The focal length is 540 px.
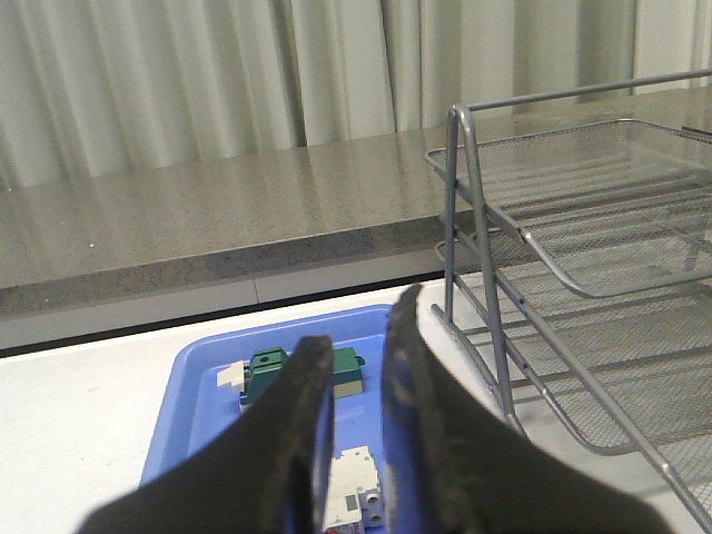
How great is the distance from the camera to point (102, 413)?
56.6cm

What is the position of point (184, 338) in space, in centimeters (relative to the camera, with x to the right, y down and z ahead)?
(-21.5, 12.1, 68.3)

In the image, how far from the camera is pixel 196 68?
1.114 m

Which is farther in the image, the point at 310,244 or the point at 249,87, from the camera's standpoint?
the point at 249,87

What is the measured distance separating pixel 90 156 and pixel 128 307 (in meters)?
0.565

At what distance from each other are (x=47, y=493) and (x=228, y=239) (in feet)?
1.141

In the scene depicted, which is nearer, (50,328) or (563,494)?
(563,494)

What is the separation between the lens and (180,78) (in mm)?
1129

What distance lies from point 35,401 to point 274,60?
76.8 centimetres

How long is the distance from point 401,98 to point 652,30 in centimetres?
56.9

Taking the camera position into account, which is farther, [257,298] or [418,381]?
[257,298]

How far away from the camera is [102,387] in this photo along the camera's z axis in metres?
0.607

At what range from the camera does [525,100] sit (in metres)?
0.456

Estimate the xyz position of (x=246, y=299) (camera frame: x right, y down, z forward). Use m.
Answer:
(-0.148, 0.077, 0.733)

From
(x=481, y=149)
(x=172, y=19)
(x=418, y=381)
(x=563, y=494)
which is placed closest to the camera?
(x=563, y=494)

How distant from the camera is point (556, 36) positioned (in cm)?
119.3

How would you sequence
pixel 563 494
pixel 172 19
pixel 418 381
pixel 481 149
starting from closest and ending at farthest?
pixel 563 494
pixel 418 381
pixel 481 149
pixel 172 19

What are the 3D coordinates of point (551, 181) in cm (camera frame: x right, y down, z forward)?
(21.8, -6.7, 61.4)

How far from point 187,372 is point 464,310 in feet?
1.048

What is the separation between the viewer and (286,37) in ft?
3.705

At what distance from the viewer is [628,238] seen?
1.779 ft

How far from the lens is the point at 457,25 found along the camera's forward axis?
1183mm

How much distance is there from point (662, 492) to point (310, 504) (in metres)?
0.413
